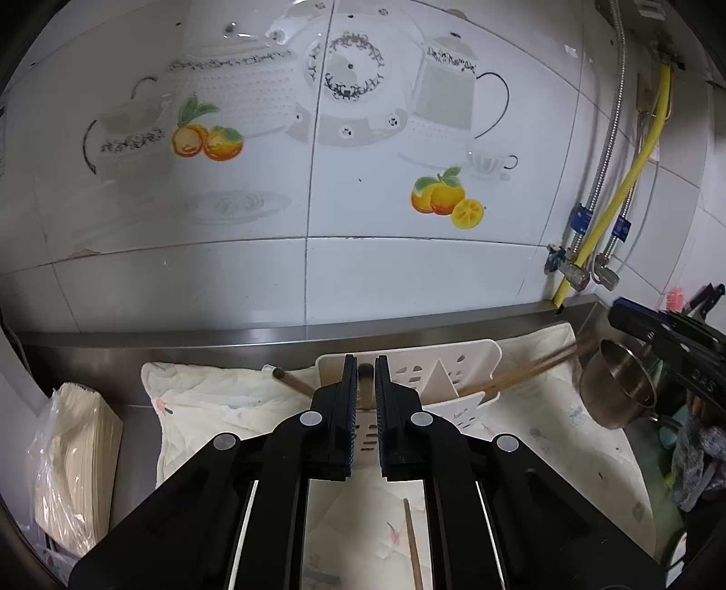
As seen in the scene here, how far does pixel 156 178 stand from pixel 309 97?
0.489 feet

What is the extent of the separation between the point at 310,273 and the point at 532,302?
0.384m

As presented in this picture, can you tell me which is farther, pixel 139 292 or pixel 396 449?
pixel 139 292

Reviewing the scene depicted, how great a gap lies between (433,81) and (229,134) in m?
0.186

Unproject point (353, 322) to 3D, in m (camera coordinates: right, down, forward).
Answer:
(-0.014, 0.035, 0.337)

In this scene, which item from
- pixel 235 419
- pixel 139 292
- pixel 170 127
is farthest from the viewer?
pixel 235 419

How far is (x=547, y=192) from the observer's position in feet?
0.998

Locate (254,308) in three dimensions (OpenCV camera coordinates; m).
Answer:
(-0.121, 0.017, 0.288)

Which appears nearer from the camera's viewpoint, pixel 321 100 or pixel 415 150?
pixel 321 100

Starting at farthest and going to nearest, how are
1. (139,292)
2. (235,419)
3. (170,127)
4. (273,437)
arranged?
(235,419) > (139,292) > (170,127) > (273,437)

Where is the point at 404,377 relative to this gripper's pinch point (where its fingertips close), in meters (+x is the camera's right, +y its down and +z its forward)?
(0.041, 0.054, 0.154)

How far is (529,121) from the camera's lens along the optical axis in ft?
0.780

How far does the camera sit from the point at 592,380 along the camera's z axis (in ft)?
1.190

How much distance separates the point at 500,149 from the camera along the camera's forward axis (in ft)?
0.829

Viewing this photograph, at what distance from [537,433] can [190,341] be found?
49.3cm

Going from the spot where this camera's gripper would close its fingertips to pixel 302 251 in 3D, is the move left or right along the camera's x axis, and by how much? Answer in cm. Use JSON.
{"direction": "left", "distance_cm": 6.1}

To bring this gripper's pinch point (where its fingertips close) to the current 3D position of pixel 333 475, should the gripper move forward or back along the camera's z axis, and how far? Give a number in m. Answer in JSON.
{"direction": "back", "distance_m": 0.064}

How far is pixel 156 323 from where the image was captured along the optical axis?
258mm

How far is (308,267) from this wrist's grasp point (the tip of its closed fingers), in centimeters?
17.0

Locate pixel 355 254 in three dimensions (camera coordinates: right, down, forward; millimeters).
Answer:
(-10, -40, 285)

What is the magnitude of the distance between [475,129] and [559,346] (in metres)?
0.462

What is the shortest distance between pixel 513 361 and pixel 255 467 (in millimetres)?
473

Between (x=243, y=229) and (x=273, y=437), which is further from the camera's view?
(x=243, y=229)

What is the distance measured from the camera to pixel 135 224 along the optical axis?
0.632 ft

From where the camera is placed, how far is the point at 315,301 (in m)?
0.305

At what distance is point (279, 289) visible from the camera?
0.284 m

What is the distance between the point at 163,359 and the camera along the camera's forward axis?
251mm
